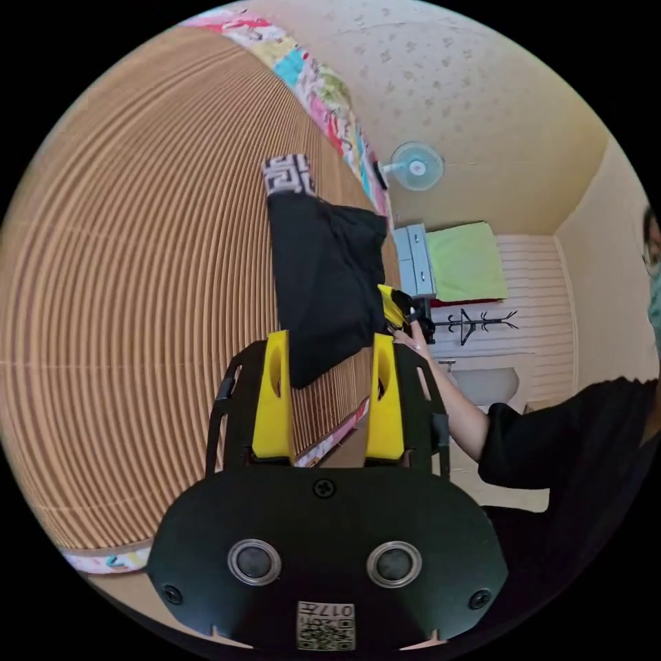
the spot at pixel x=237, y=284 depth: 167 millimeters.
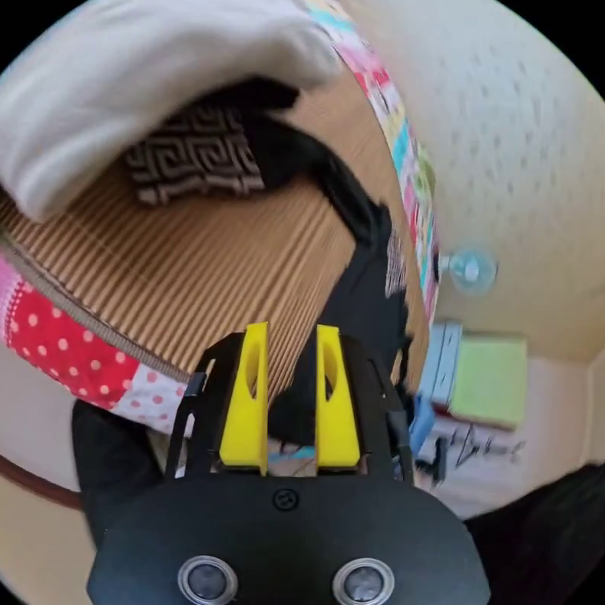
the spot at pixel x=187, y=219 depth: 159 millimeters.
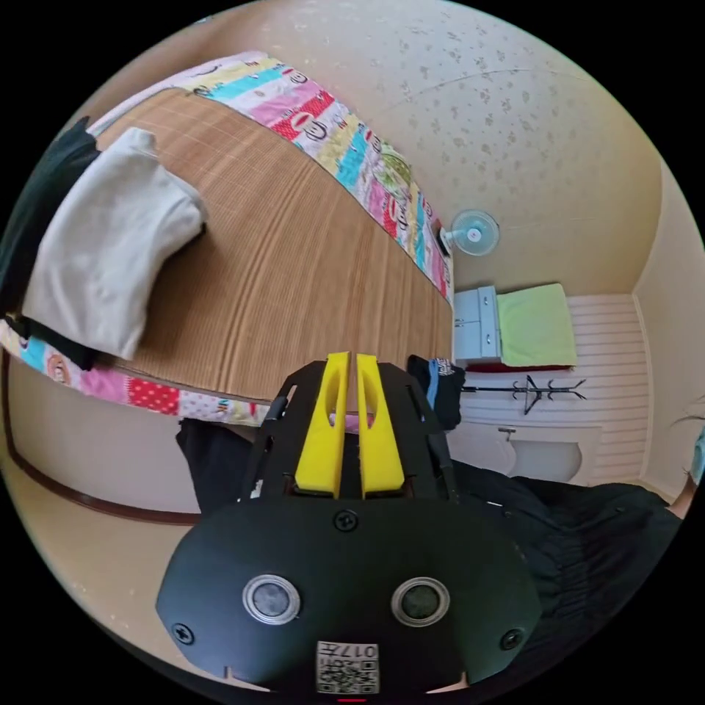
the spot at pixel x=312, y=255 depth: 484 millimeters.
